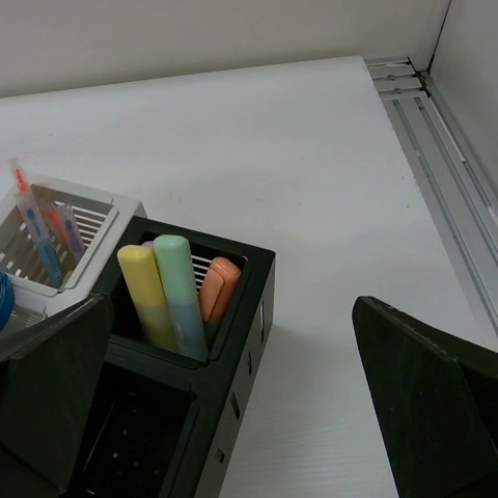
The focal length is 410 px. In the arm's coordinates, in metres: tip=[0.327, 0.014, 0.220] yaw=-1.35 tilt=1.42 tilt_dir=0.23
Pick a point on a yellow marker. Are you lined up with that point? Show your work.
Yellow marker: at (135, 259)
Spot straight below the gripper: (252, 417)
Gap right in the picture ~ -0.065 m
Gap up in the picture ~ 0.066 m
Picture right, in the arm's axes = (cos(yaw), sin(yaw)) = (cos(-1.35), sin(-1.35)) = (0.219, -0.976)
Picture up, in the arm's axes = (-sin(yaw), cos(yaw)) = (0.976, 0.219)
Move = gap right * picture right + gap up * picture up = -0.065 * (0.219, -0.976) + 0.066 * (0.976, 0.219) = (0.050, 0.078) m
Target = tip + move = (0.327, 0.014) + (0.050, 0.078) = (0.377, 0.092) m
Distance to move = sqrt(0.050**2 + 0.078**2) = 0.093 m
Lined up (within 0.02 m)? 0.093 >= 0.02, so no
